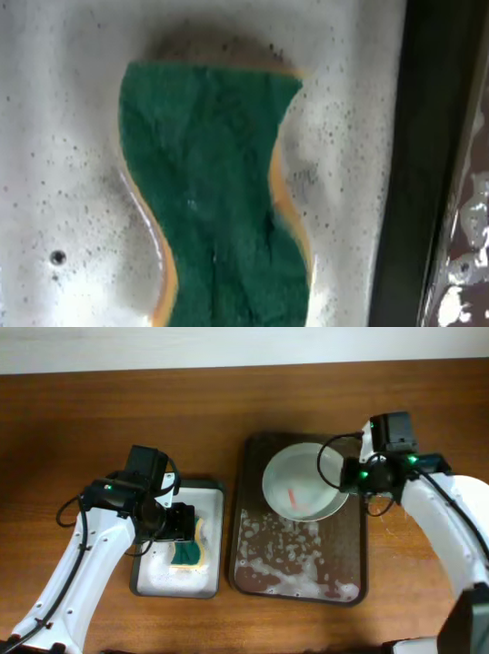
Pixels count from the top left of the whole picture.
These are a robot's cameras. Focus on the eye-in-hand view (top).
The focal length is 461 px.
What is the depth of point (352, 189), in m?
0.21
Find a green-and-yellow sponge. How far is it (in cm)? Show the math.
Position in the image: (218, 207)
Edges: (142, 207), (289, 198)
Apparent span = √((289 - 142)² + (207 - 198)²) = 147 px
True span ≈ 6.0 cm
Depth = focal length × true span / apparent span = 461 × 6.0 / 147 = 18.8 cm
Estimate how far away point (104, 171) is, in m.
0.19
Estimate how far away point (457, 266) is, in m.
0.23
